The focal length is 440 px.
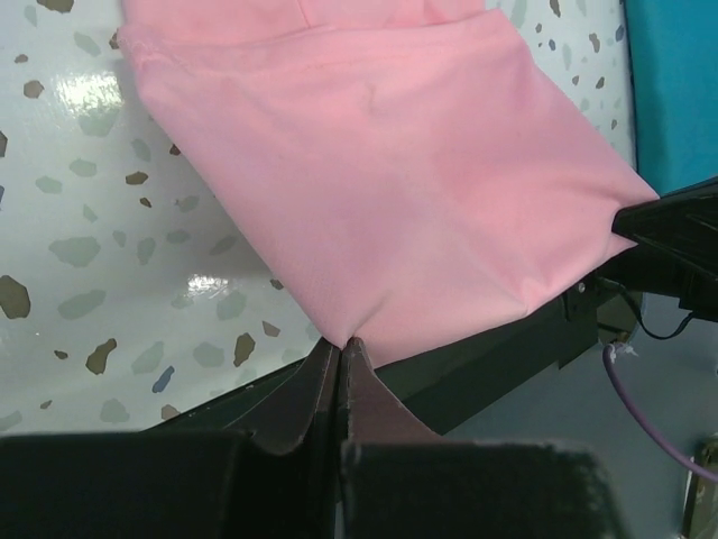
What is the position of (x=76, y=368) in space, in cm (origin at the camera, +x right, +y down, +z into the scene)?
(-14.5, 4.8, 21.6)

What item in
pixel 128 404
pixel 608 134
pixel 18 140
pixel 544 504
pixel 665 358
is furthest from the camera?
pixel 665 358

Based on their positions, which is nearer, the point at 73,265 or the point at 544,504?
the point at 544,504

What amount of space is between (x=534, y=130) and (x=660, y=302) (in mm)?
386

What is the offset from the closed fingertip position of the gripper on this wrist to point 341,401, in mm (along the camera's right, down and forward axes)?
(3, 2, -58)

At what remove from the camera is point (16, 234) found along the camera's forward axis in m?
0.196

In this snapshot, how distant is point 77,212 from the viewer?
0.207 metres

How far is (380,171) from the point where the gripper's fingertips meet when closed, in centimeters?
11.8

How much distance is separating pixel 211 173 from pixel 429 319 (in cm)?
10.8

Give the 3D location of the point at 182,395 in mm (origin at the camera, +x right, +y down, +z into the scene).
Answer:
(-104, 69, 246)

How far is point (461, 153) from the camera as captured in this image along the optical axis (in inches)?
10.06

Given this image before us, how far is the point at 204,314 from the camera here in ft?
0.806

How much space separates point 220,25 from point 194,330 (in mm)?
163

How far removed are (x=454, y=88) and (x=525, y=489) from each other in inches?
10.96

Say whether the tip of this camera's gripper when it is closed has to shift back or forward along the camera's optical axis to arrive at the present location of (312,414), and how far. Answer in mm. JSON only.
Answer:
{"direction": "back", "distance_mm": 67}

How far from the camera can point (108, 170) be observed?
21.1 centimetres

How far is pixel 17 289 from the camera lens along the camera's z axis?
199mm

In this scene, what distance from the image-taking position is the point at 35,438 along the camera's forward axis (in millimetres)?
33

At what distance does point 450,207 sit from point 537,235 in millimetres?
51

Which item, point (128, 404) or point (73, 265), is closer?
point (73, 265)

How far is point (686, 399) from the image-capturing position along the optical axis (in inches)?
23.79

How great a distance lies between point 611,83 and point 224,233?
390mm

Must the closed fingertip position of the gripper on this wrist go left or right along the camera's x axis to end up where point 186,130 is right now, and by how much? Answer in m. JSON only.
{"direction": "left", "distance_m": 0.071}

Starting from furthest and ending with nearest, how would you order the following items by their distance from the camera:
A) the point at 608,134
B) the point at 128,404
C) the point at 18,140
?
the point at 608,134 > the point at 128,404 > the point at 18,140

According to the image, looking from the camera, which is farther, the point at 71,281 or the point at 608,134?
the point at 608,134

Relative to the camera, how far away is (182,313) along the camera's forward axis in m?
0.239

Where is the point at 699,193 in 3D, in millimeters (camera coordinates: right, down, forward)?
(172, -41, 223)
